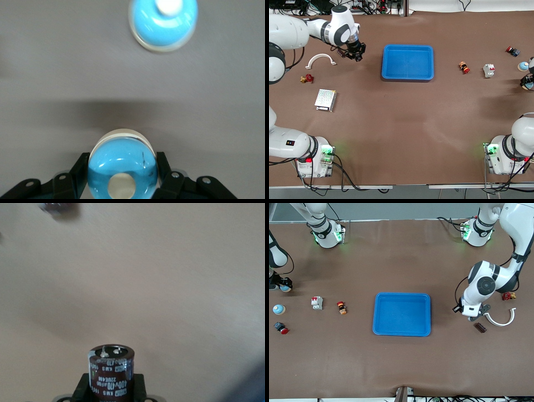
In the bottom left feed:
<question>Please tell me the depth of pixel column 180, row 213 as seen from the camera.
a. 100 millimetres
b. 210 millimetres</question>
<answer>b</answer>
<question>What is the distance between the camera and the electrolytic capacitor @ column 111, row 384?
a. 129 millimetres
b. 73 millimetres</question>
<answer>a</answer>
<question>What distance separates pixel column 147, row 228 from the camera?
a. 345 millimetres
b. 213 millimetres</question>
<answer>b</answer>
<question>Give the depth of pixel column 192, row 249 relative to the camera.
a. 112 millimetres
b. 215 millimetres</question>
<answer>b</answer>
